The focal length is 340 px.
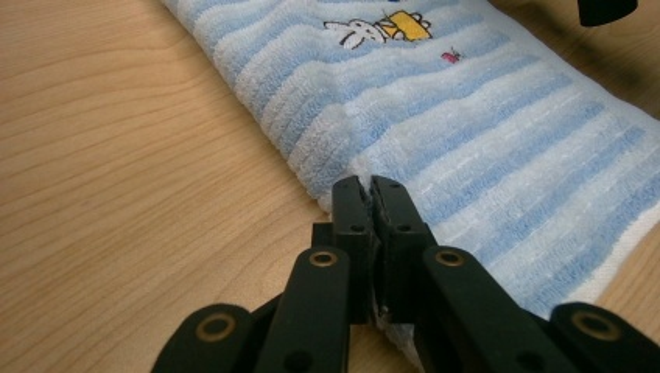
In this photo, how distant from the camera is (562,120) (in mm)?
142

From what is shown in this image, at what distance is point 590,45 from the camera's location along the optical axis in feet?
0.648

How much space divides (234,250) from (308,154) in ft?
0.130

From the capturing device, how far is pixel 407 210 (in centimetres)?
8.3

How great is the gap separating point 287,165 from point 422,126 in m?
0.051

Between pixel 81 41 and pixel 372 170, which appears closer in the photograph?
pixel 372 170

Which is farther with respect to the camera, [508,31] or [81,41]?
[508,31]

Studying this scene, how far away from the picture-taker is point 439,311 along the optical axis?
6.3 centimetres

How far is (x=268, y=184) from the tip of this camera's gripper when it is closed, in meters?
0.035

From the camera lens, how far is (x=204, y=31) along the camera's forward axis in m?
0.132

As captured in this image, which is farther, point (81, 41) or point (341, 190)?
point (81, 41)

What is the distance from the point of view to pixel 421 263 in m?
0.071

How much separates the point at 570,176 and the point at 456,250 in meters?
0.080

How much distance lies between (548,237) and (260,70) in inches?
4.20

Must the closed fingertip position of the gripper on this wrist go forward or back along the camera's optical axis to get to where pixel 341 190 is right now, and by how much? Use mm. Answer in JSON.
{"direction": "back", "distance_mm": 21}

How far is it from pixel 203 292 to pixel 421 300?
0.212 feet

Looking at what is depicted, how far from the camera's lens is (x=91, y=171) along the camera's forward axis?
0.118 meters

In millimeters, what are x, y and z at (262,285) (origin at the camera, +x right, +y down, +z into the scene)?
(-21, 30, 104)

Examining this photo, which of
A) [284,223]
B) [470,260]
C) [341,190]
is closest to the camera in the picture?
[470,260]

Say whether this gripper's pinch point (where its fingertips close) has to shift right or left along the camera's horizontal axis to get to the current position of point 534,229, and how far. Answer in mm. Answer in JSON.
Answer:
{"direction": "right", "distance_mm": 53}

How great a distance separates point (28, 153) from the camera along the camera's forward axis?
119 millimetres

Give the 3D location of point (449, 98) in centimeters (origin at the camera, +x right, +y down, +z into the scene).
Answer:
(4.7, -3.5, 13.5)

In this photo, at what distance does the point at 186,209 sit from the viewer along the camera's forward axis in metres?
0.115

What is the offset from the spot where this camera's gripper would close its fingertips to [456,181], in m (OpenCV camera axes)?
(0.031, -0.009, -0.006)

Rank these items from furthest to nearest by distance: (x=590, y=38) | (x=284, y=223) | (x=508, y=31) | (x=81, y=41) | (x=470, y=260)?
(x=590, y=38)
(x=508, y=31)
(x=81, y=41)
(x=284, y=223)
(x=470, y=260)

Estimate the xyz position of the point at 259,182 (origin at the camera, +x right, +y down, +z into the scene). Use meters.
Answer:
(-0.026, -0.002, 0.123)

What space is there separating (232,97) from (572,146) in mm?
139
